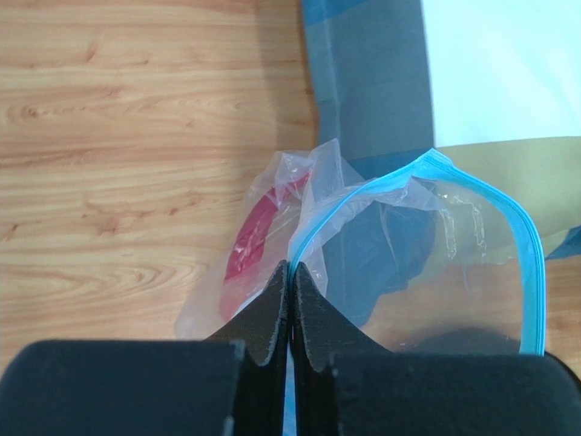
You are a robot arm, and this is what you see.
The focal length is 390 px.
(1) Guess how far the spot at (x=259, y=28) is from the lens.
Solution: about 0.471 meters
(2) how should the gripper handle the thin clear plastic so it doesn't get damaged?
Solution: hold it gently by its thicker edge and move slowly so the thin film doesn't snag or tear.
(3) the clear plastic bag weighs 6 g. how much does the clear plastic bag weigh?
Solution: 6 g
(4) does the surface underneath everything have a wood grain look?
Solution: yes, it has a wood grain pattern with small knots.
(5) In this picture, how far from the camera is the spot at (x=177, y=189)?
Solution: about 0.432 meters
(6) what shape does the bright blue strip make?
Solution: a curved arch
(7) What is the distance between the camera and the zip strip @ (x=291, y=272)?
Solution: about 0.135 meters
